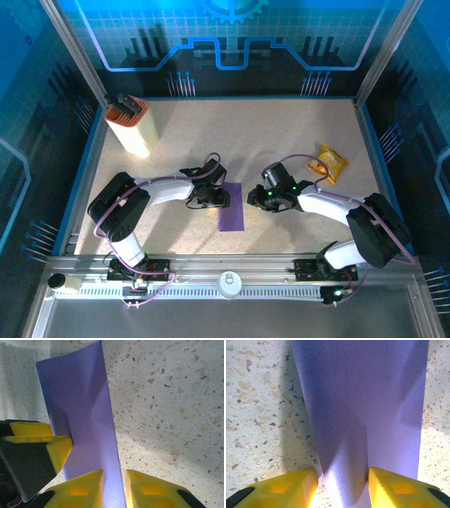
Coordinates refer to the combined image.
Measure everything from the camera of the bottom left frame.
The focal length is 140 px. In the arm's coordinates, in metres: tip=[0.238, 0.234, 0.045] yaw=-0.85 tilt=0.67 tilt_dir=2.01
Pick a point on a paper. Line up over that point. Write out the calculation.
Paper: at (80, 403)
Where the gripper would land: (139, 454)
Gap right in the picture ≈ -0.072 m
Gap up in the picture ≈ 0.042 m
Picture right, in the arm's axes = (cos(yaw), sin(yaw)) = (cos(-0.85), sin(-0.85)) = (0.660, -0.751)
Picture up, in the arm's axes = (-sin(yaw), cos(yaw)) = (0.751, 0.660)
Move = gap right × picture right + gap up × picture up = -0.072 × (0.660, -0.751) + 0.042 × (0.751, 0.660) = (-0.016, 0.082) m
Target = tip + move = (0.238, 0.234) + (-0.016, 0.082) = (0.222, 0.316) m
Length of the move = √((-0.016)² + 0.082²) = 0.084 m
Lined up already (within 0.02 m)? 0.084 ≥ 0.02, so no
